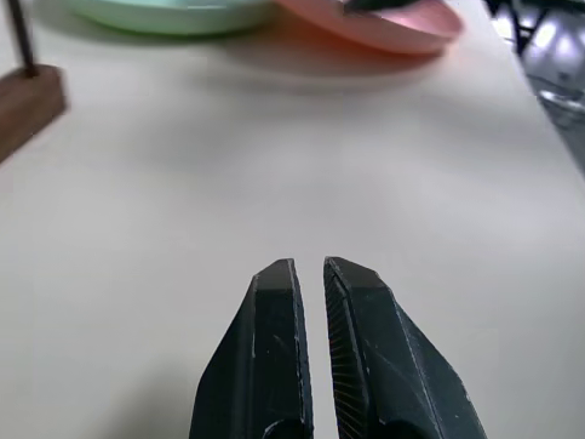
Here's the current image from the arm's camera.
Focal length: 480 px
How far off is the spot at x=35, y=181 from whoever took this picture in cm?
18.9cm
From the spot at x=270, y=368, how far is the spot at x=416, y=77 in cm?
30.1cm
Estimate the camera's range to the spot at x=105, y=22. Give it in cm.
32.1cm
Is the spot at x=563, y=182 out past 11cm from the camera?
yes
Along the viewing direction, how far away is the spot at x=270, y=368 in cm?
6.4cm
